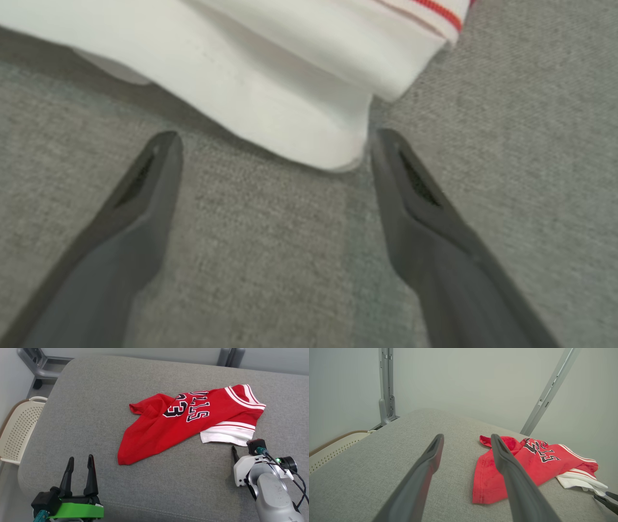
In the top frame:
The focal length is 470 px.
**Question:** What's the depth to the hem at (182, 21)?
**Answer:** Approximately 9.9 cm.

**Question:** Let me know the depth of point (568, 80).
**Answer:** Approximately 14.8 cm.

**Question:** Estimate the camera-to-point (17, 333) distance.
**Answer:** About 6.1 cm from the camera.

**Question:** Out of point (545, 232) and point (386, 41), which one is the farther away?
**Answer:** Point (545, 232), it's more distant.

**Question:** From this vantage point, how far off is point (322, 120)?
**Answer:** The depth is 11.2 cm.

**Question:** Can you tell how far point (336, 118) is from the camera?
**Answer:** 11.3 cm or so.

